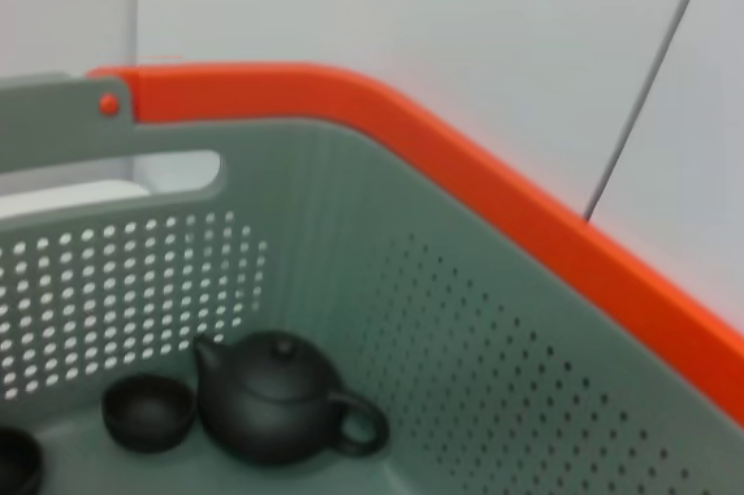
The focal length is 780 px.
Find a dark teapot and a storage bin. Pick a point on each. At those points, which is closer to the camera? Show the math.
Dark teapot: pixel (275, 403), depth ≈ 41.8 cm
Storage bin: pixel (575, 409), depth ≈ 32.3 cm
Depths: 32.3 < 41.8
Closer to the camera: storage bin
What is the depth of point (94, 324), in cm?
39.5
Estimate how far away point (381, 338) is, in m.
0.419
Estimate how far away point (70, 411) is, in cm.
42.2
